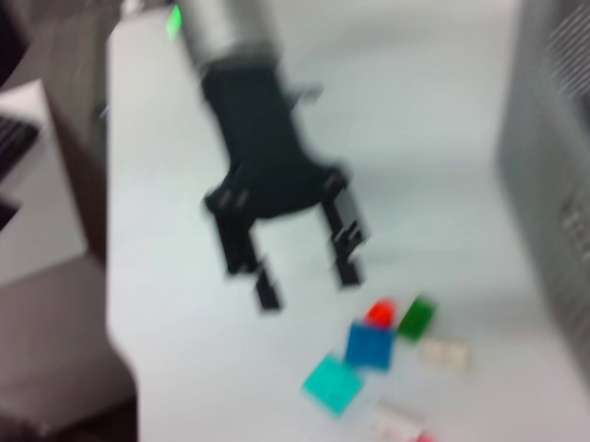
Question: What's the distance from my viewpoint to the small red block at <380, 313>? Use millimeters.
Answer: The depth is 395 mm.

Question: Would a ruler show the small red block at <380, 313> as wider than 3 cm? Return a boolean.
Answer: False

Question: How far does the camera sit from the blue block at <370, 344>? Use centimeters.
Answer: Roughly 38.4 cm from the viewpoint.

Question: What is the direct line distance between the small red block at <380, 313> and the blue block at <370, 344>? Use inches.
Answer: approx 1.0 in

